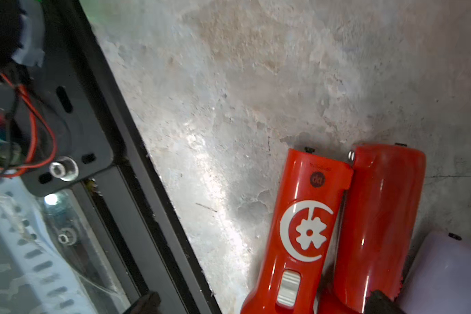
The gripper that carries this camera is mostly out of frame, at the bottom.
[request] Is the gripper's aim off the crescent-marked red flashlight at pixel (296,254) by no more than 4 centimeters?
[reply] yes
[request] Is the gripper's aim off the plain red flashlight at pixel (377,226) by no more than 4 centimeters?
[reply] no
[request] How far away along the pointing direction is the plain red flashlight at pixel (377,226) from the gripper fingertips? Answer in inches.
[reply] roughly 1.4 inches
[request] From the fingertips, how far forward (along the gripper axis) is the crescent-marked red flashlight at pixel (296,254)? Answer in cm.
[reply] roughly 3.4 centimeters
